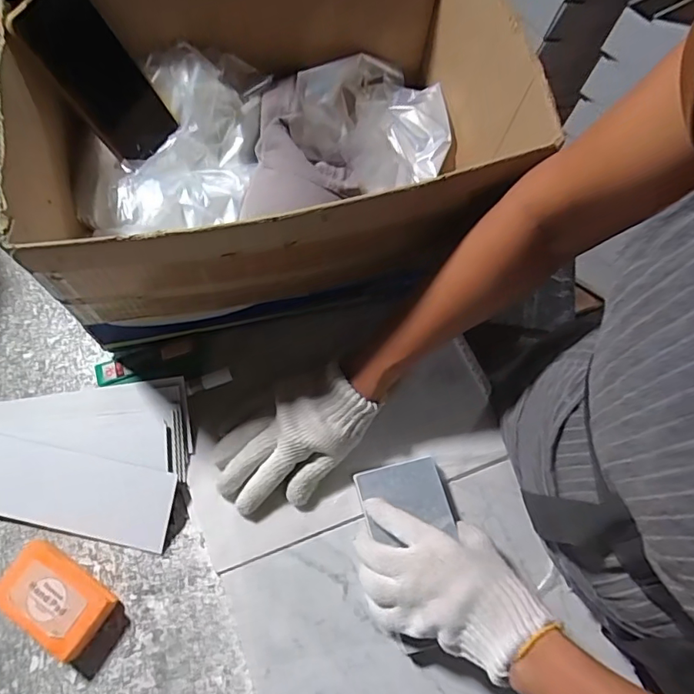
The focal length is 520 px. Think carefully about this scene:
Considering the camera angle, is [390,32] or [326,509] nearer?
[326,509]

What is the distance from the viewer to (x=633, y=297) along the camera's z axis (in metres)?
0.259

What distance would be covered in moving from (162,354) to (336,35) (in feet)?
1.268

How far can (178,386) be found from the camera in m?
0.493

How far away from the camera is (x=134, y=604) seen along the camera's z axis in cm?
45.3

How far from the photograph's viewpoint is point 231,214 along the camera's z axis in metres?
0.528

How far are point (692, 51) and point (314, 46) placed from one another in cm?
40.7

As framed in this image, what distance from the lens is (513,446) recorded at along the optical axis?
483 millimetres

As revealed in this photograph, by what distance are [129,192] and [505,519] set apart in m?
0.478

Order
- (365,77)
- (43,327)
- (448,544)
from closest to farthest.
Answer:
(448,544), (43,327), (365,77)

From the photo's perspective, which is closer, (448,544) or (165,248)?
(165,248)

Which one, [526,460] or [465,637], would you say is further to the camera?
[526,460]

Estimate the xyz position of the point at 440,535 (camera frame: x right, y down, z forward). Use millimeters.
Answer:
(71, 150, 418)

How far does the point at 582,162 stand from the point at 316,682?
1.455 ft

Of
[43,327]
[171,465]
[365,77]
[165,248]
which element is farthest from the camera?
[365,77]

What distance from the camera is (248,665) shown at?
0.439 metres

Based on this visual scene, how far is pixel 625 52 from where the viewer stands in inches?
40.09

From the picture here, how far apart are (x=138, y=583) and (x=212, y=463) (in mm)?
127

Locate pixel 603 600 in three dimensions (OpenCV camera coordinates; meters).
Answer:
(0.177, 0.178, 0.382)

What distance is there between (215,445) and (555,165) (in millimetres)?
363

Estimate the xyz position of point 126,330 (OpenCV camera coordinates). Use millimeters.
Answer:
(-218, -16, 490)

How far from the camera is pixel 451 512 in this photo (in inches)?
18.77

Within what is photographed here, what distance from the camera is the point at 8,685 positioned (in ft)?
1.388
